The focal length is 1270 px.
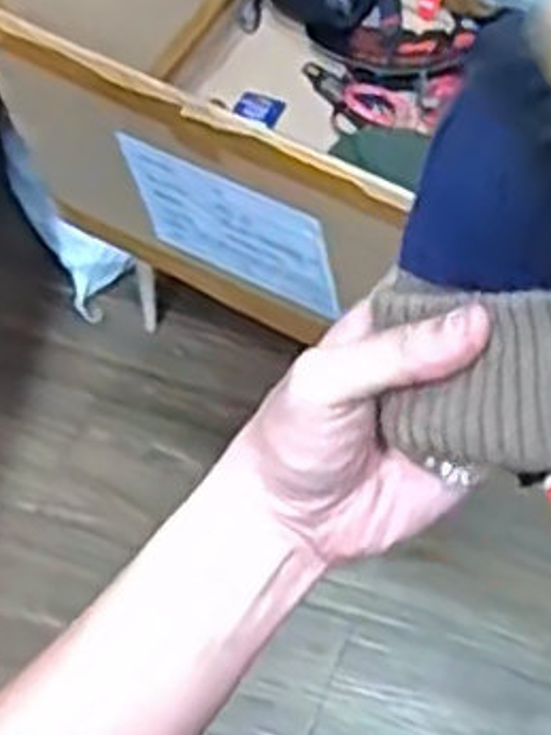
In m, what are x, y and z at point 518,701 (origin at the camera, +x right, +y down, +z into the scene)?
(0.299, 0.411, 1.559)

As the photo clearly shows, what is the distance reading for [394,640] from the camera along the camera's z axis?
1.59 meters

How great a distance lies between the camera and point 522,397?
396mm

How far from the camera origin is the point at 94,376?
1881 mm

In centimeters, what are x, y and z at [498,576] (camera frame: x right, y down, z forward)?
(28.4, 26.5, 160.6)

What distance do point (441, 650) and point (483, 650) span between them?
0.05 meters

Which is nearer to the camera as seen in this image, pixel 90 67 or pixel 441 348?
pixel 441 348

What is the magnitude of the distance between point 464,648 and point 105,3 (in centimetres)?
87.7

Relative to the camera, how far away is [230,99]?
57.02 inches

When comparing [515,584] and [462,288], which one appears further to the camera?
[515,584]

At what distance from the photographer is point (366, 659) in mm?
1579

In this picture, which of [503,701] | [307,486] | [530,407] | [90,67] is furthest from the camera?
[503,701]

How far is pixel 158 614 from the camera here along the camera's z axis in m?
0.45

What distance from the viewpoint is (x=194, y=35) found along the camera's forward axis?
1382 millimetres

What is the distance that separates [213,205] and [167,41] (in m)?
0.26

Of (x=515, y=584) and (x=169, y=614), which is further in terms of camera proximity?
(x=515, y=584)

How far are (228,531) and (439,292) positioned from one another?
4.51 inches

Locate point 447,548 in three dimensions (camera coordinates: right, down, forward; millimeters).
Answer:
(220, 231, 1619)

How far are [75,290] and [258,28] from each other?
526 mm

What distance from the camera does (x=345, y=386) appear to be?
0.42 m

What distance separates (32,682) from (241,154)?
0.67 metres

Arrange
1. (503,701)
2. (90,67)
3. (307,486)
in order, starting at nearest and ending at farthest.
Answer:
(307,486), (90,67), (503,701)

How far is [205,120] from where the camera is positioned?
1026 millimetres
